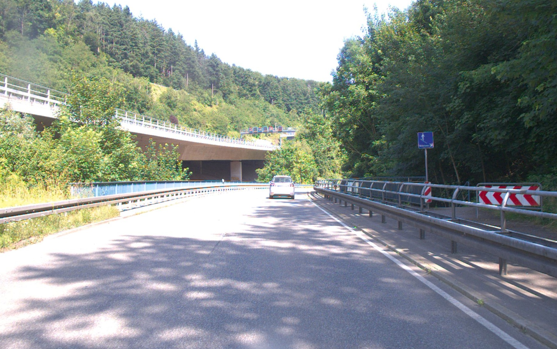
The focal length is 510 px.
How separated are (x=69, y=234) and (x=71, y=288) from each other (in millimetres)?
6254

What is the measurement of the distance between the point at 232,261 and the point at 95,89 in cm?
2083

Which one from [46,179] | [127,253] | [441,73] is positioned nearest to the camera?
[127,253]

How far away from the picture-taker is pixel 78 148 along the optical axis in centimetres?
1946

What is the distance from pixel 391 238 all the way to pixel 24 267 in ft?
24.7

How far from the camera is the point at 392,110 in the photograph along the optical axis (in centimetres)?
2548

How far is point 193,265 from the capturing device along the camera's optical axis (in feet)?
28.3

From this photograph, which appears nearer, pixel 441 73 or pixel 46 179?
pixel 46 179

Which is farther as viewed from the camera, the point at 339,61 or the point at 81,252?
the point at 339,61

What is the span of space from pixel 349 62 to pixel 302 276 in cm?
3793

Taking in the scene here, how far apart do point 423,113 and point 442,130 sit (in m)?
1.23

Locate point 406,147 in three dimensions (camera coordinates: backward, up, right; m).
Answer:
(-25.54, 1.28, 6.43)

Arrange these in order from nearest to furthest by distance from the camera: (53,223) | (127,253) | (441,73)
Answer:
(127,253) < (53,223) < (441,73)

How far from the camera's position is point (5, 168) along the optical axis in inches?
702

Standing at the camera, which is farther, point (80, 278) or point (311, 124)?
point (311, 124)

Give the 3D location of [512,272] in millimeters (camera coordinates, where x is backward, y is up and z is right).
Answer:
(-7592, -1387, 3490)

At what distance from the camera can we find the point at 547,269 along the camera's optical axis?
566 centimetres

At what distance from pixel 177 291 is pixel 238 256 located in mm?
3042

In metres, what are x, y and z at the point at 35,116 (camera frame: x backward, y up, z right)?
(-30.49, 3.30, -14.39)

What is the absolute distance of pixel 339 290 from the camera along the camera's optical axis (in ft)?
22.4

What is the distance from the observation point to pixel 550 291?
633cm

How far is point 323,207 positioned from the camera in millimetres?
24137

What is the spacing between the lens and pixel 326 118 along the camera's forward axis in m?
45.5
